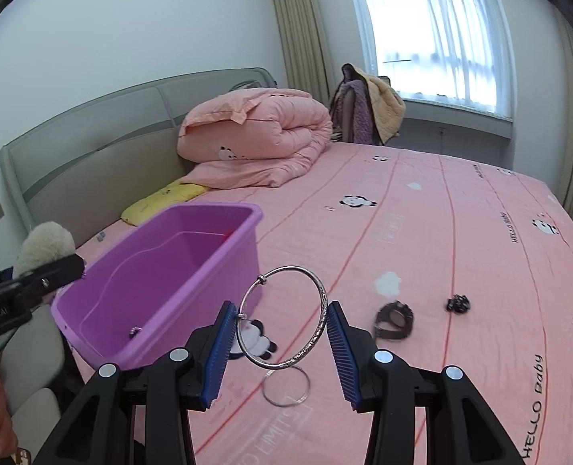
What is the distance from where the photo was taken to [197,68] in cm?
138.1

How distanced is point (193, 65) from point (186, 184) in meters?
0.98

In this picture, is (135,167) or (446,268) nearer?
(446,268)

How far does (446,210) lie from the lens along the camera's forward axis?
69.3 centimetres

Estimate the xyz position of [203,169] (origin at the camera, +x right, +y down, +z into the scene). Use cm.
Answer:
(-40.1, -31.2, 111.8)

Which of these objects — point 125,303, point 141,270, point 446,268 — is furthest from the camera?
point 446,268

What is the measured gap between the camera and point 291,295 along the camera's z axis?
0.48m

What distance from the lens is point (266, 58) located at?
6.185 ft

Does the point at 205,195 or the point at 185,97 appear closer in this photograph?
the point at 205,195

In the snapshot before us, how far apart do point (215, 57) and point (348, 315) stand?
1941 millimetres

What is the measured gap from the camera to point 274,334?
1.325 ft

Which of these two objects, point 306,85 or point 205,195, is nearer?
point 205,195

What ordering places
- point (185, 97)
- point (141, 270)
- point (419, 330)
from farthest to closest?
1. point (185, 97)
2. point (141, 270)
3. point (419, 330)

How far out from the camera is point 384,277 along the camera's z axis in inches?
19.28

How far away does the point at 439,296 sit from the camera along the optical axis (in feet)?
1.36

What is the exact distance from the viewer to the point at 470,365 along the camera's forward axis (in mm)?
269

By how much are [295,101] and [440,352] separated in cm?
115.0

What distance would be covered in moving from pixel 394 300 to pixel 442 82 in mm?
2749

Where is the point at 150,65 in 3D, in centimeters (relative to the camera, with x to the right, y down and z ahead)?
(-83.4, -107.5, 110.3)

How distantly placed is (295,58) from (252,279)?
2.40m

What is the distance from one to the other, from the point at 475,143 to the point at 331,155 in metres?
2.01

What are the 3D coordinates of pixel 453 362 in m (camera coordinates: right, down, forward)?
(0.271, 0.201, 0.286)

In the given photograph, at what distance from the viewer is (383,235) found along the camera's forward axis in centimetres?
62.4
